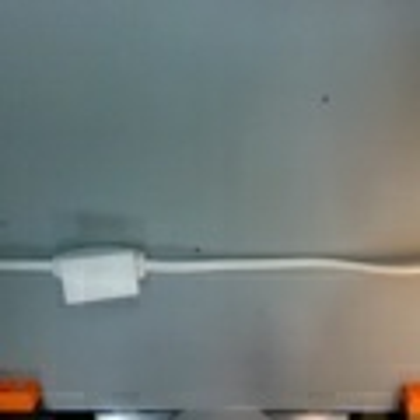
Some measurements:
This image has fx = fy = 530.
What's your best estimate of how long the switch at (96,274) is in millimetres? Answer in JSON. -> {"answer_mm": 54}
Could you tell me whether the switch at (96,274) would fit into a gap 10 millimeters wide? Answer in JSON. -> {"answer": false}
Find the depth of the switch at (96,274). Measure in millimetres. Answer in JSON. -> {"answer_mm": 328}
